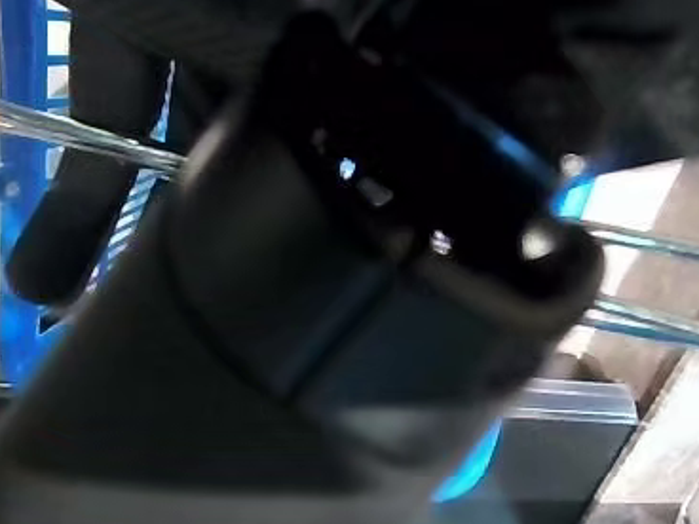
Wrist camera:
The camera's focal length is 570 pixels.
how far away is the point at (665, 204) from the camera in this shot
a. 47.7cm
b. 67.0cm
b
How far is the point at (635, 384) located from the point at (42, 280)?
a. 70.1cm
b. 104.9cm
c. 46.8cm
a
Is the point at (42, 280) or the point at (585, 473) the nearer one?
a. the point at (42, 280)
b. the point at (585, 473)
a
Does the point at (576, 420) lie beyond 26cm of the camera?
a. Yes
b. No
a
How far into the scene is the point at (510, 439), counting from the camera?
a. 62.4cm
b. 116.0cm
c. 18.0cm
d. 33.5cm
a
